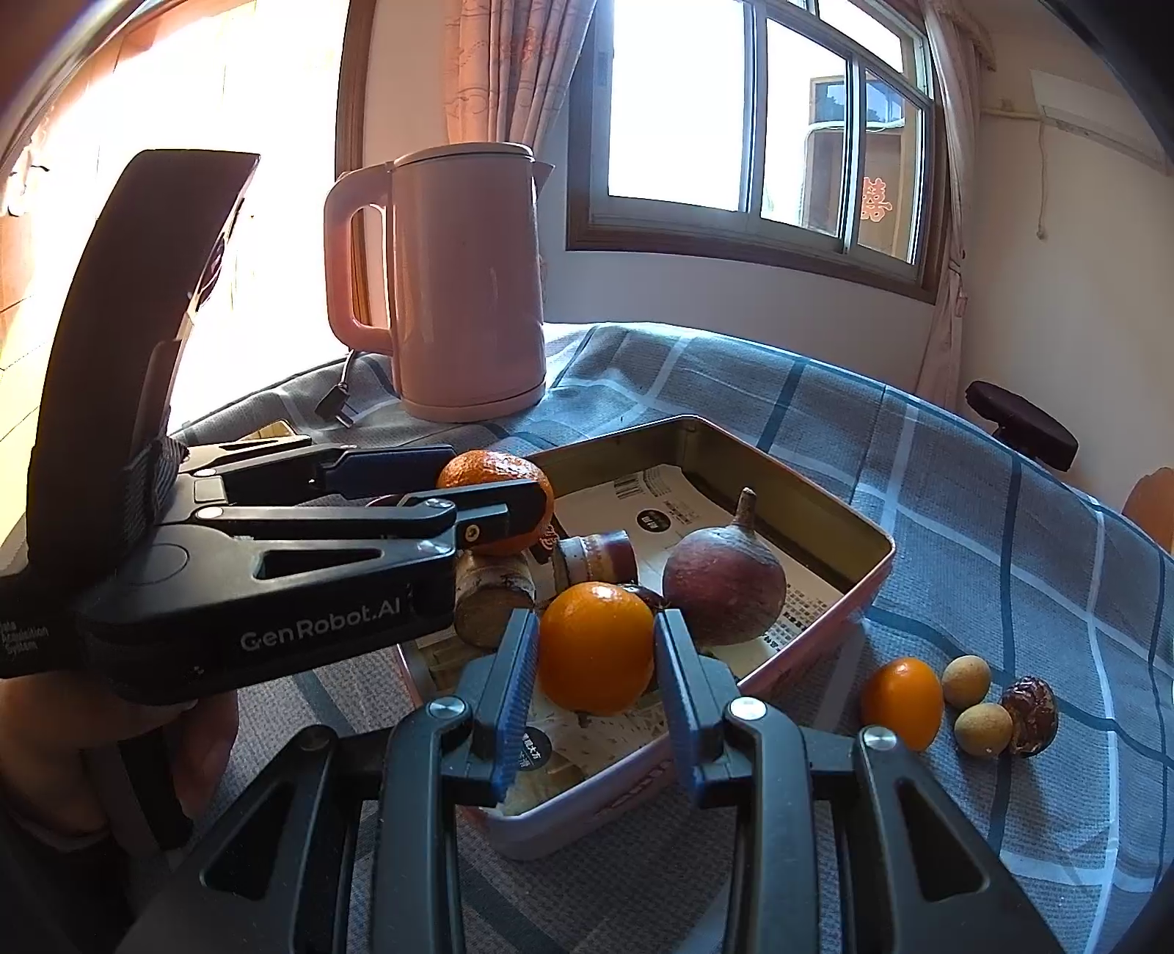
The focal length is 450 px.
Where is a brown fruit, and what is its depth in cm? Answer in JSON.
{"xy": [723, 577], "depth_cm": 15.8}
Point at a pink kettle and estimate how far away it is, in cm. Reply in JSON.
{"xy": [462, 336], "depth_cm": 32.9}
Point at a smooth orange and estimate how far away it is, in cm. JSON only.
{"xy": [596, 627], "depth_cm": 11.6}
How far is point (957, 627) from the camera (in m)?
0.181
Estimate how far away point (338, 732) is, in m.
0.136
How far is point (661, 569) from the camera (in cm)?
22.1
